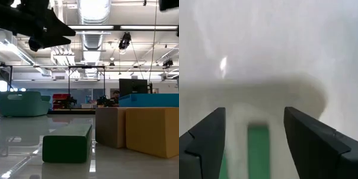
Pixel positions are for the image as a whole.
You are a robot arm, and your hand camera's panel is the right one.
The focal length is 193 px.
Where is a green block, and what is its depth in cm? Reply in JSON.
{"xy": [258, 151], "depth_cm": 21.5}
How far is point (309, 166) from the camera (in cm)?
7.9
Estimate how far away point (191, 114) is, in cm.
22.6
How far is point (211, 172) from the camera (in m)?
0.070
